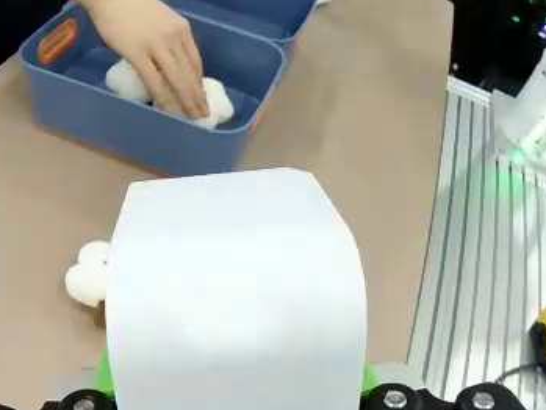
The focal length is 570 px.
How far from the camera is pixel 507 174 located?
1.03 metres

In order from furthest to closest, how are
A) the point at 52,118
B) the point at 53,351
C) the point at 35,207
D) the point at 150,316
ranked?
1. the point at 52,118
2. the point at 35,207
3. the point at 53,351
4. the point at 150,316

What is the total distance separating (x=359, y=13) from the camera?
992 millimetres

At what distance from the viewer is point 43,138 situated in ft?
2.01

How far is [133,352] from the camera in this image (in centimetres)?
9.6

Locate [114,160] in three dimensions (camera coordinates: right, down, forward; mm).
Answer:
(-177, -50, 619)

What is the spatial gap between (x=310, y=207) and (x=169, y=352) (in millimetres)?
41

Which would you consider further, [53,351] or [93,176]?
[93,176]

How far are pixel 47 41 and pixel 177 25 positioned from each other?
17.7 centimetres

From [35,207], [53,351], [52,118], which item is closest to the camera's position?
[53,351]

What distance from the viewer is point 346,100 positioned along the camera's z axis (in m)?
0.80

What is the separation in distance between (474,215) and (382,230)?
1.197 feet

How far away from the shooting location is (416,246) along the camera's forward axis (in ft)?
2.11

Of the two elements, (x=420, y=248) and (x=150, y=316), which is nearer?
(x=150, y=316)

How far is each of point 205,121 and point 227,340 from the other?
21.58 inches

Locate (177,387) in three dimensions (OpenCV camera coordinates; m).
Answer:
(-0.017, 0.033, 0.097)

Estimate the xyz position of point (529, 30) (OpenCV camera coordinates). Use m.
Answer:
(1.079, -0.711, 2.127)

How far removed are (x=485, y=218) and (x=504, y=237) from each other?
0.153ft

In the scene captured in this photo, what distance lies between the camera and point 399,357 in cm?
54.0

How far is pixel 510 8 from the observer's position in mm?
1996

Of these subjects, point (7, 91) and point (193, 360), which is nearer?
point (193, 360)

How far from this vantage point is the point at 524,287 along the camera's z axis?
85.2 cm

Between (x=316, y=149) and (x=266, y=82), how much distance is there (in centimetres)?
10.8
